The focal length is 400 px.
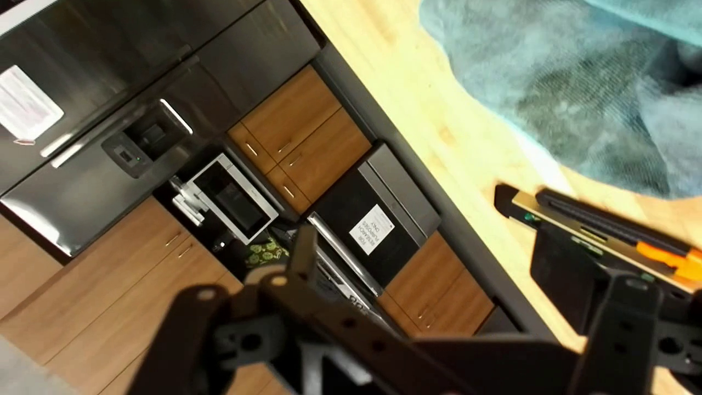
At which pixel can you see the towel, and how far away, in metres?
[581,93], 0.266 metres

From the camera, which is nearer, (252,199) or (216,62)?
(216,62)

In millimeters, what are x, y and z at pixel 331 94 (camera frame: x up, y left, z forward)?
(659, 128, 2566)

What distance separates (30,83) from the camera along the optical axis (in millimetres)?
1798

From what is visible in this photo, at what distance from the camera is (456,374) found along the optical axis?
8.2 cm

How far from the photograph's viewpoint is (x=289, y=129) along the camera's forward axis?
2.467m

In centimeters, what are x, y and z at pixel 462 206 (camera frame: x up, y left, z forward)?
(-1.2, -15.7, 56.9)

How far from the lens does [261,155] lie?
2.409m

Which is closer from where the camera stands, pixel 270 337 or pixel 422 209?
pixel 270 337

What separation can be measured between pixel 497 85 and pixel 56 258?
8.062ft

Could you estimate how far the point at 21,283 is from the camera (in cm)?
203.9

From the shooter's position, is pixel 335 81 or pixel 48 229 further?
pixel 335 81

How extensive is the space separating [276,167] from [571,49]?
2288 mm

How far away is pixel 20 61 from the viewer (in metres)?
1.793

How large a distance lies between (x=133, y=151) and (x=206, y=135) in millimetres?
367

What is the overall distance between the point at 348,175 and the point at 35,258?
1749 millimetres

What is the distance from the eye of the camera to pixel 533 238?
0.486m

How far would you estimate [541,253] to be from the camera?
0.155 metres
